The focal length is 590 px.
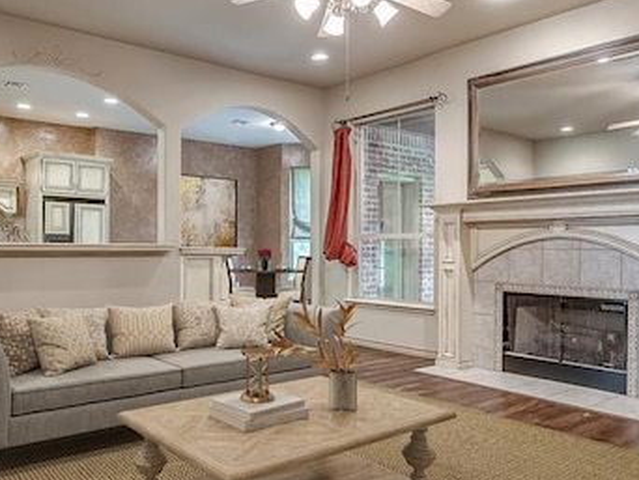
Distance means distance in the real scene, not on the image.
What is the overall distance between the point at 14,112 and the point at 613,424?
7790 mm

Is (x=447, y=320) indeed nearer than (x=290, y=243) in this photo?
Yes

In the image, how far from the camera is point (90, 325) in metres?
3.48

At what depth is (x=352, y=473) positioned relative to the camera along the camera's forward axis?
9.16 feet

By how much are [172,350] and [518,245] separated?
10.3 ft

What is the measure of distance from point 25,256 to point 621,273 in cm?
479

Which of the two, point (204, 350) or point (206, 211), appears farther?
point (206, 211)

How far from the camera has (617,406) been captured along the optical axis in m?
4.37

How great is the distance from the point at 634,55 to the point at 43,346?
15.1ft

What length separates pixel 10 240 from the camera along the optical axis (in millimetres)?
7907

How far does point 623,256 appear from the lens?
4674mm

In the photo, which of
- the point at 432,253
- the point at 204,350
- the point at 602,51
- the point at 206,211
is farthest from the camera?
the point at 206,211

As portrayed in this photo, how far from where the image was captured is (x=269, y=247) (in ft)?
34.7

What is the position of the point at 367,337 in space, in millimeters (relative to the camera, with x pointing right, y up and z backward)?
(514, -1091, -6658)

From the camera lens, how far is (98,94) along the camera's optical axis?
22.6 feet

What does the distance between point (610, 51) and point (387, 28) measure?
1761mm

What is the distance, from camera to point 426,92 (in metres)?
6.06

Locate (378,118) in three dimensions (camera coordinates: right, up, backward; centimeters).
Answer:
(63, 134, -660)

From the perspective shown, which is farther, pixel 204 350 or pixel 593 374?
pixel 593 374

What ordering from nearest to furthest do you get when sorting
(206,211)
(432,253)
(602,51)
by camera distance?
(602,51), (432,253), (206,211)

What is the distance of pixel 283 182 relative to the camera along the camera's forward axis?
10497 mm

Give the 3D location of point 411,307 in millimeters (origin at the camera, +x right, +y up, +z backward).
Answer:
(938, -700, -6203)

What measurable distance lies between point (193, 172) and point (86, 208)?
2242mm
